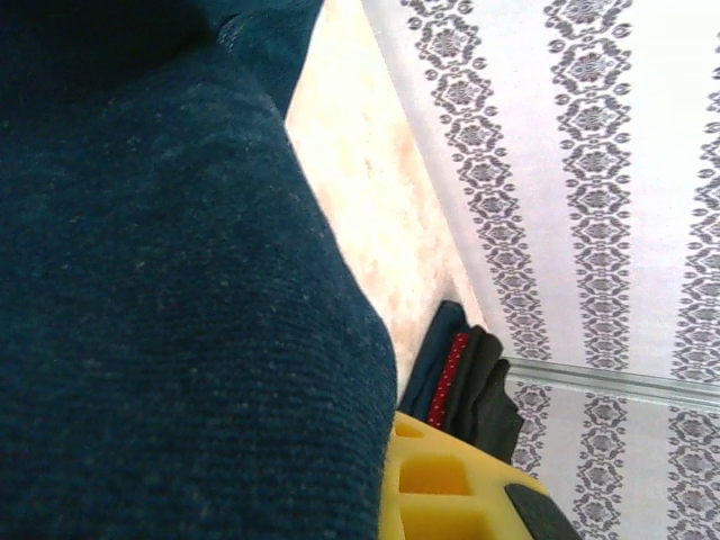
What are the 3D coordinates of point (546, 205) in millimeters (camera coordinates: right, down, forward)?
(262, -93, 598)

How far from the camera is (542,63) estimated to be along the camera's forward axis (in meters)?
0.453

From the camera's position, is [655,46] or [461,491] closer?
[461,491]

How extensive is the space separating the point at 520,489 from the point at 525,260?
2.240 feet

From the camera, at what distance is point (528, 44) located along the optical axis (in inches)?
17.50

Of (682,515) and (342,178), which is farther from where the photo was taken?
(682,515)

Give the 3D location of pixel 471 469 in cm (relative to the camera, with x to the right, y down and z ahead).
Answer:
(1.8, 3.0, 6.7)

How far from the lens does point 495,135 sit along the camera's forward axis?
541 millimetres

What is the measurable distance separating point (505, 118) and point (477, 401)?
0.343 meters

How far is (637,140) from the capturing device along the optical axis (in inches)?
18.90

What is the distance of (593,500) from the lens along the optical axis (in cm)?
75.4

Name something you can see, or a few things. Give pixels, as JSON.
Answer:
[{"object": "denim", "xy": [169, 293]}]

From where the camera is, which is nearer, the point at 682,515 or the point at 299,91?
the point at 299,91

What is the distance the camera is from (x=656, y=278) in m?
0.625

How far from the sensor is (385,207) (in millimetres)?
515

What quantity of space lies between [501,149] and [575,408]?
0.577 metres

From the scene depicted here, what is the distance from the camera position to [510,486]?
6.3 centimetres

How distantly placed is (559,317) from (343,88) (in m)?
0.572
